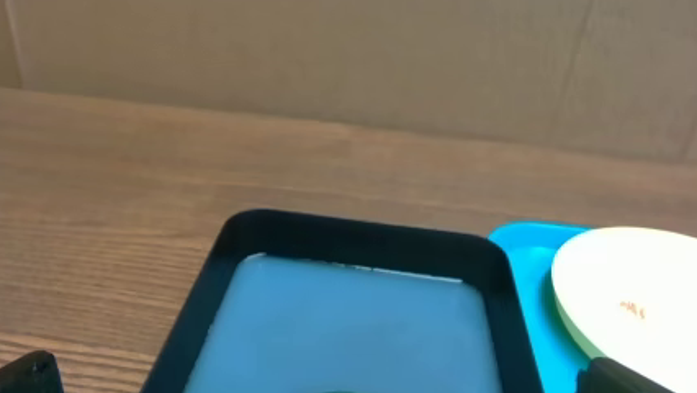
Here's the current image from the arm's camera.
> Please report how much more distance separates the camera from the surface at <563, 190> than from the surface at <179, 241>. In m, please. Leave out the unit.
0.120
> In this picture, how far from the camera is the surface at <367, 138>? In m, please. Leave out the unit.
0.586
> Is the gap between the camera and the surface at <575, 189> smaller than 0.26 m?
No.
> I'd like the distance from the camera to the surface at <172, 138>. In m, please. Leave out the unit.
0.550
